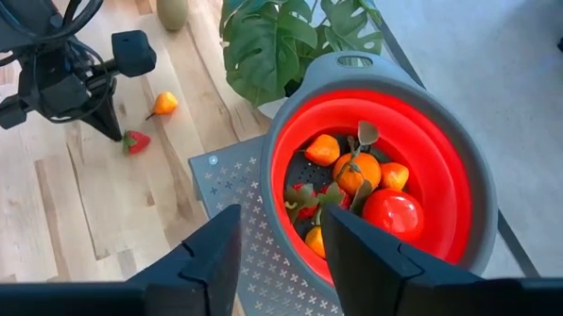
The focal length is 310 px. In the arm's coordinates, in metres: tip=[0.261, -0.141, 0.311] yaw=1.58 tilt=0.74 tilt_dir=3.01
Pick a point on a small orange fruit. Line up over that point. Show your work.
Small orange fruit: pixel (396, 173)
Spot straight below the gripper: (235, 270)
Offset right in the image ≈ 0.146 m
Offset up in the image ≈ 0.084 m
Image right, in the arm's axes = (cos(yaw), sin(yaw)) = (cos(1.58), sin(1.58)) = (-0.009, 1.000)
Image up, in the arm's axes = (-sin(yaw), cos(yaw)) = (-1.000, -0.009)
Move = offset right × image right + offset up × image up = 0.146 × (-0.009, 1.000) + 0.084 × (-1.000, -0.009) = (-0.085, 0.145) m
Target = tip + move = (0.261, -0.141) + (-0.085, 0.145) = (0.176, 0.004) m
Distance to move = √((-0.085)² + 0.145²) = 0.168 m
Lined up before the move (within 0.02 m)? 0.168 ≥ 0.02, so no
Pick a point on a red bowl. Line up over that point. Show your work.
Red bowl: pixel (413, 141)
Spot straight below the gripper: (235, 270)
Offset right in the image ≈ 0.159 m
Offset up in the image ≈ 0.111 m
Image right, in the arm's axes = (cos(yaw), sin(yaw)) = (cos(1.58), sin(1.58)) = (-0.009, 1.000)
Image up, in the arm's axes = (-sin(yaw), cos(yaw)) = (-1.000, -0.009)
Move = offset right × image right + offset up × image up = 0.159 × (-0.009, 1.000) + 0.111 × (-1.000, -0.009) = (-0.112, 0.158) m
Target = tip + move = (0.261, -0.141) + (-0.112, 0.158) = (0.149, 0.017) m
Distance to move = √((-0.112)² + 0.158²) = 0.194 m
Lined up before the move (within 0.02 m)? 0.194 ≥ 0.02, so no
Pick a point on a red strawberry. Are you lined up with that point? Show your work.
Red strawberry: pixel (135, 141)
Spot straight below the gripper: (235, 270)
Offset right in the image ≈ -0.145 m
Offset up in the image ≈ 0.167 m
Image right, in the arm's axes = (cos(yaw), sin(yaw)) = (cos(1.58), sin(1.58)) = (-0.009, 1.000)
Image up, in the arm's axes = (-sin(yaw), cos(yaw)) = (-1.000, -0.009)
Move = offset right × image right + offset up × image up = -0.145 × (-0.009, 1.000) + 0.167 × (-1.000, -0.009) = (-0.166, -0.147) m
Target = tip + move = (0.261, -0.141) + (-0.166, -0.147) = (0.095, -0.288) m
Distance to move = √((-0.166)² + (-0.147)²) = 0.222 m
Lined up (within 0.02 m)? 0.222 ≥ 0.02, so no
